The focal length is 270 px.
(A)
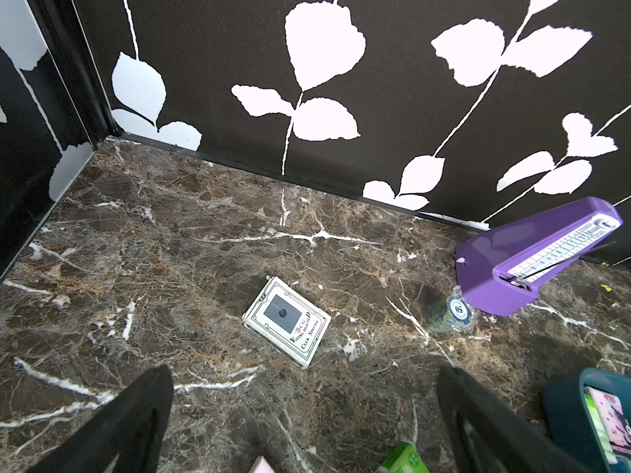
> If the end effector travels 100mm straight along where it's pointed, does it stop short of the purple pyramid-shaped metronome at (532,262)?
Yes.
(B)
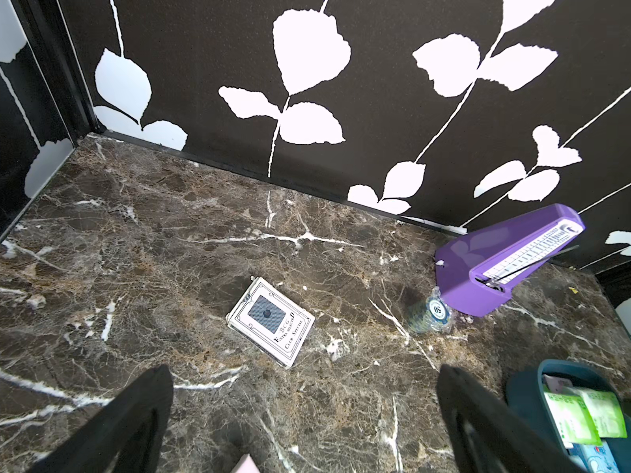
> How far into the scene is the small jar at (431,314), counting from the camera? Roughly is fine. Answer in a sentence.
The small jar at (431,314) sits about 372mm away.
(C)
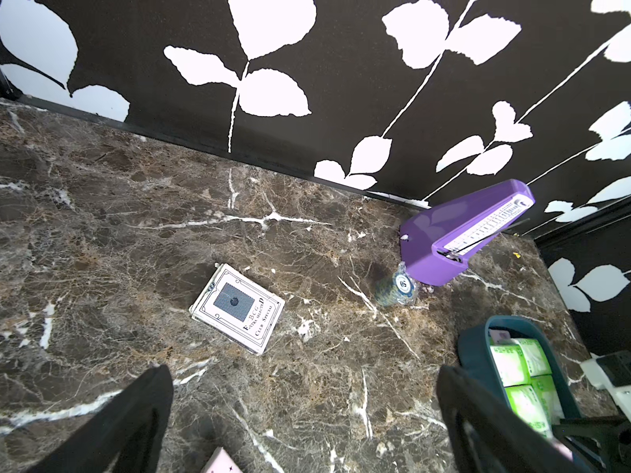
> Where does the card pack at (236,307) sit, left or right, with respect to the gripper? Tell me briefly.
From what I can see, left.
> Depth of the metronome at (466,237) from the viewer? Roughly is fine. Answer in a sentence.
I'd say 418mm.
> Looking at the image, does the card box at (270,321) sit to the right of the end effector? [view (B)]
No.
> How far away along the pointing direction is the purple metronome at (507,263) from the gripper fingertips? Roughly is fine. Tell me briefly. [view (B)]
266mm more.
